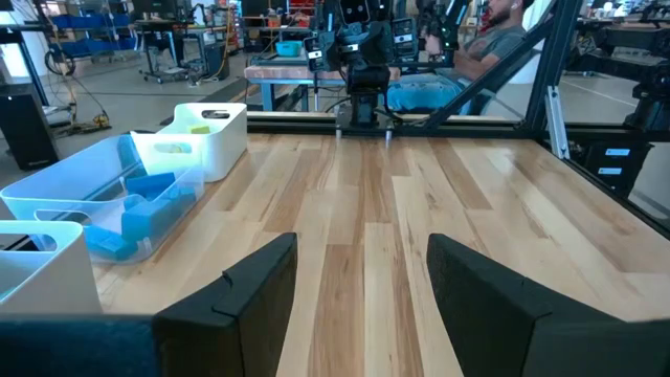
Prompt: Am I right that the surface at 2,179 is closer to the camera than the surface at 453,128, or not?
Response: no

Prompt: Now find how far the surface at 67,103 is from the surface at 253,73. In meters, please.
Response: 3.19

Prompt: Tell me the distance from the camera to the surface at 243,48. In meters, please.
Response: 4.07

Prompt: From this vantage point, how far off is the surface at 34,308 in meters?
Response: 0.23

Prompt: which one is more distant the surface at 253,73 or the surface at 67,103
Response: surface at 67,103

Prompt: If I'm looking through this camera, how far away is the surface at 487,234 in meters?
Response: 0.40

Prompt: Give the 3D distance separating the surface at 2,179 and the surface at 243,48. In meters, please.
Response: 2.65

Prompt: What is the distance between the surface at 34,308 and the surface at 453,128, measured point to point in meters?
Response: 0.71

